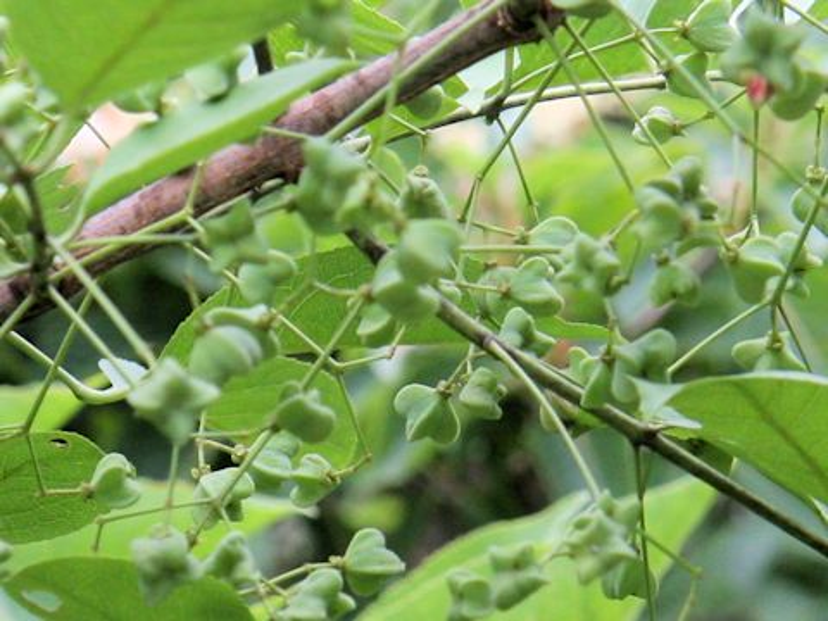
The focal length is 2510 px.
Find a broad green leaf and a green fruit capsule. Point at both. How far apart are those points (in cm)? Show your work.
Broad green leaf: at (333, 309), depth: about 42.7 cm
Green fruit capsule: at (325, 183), depth: about 30.8 cm
Difference in the image plane: about 1.6 cm
Depth difference = 42.7 - 30.8 = 11.9 cm
Total distance = sqrt(difference in the image plane^2 + depth difference^2) = sqrt(1.6^2 + 11.9^2) = 12.0 cm
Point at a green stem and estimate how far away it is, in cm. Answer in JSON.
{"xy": [587, 106], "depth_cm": 34.2}
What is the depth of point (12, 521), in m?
0.400
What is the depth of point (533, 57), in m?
0.435
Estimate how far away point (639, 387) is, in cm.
33.5
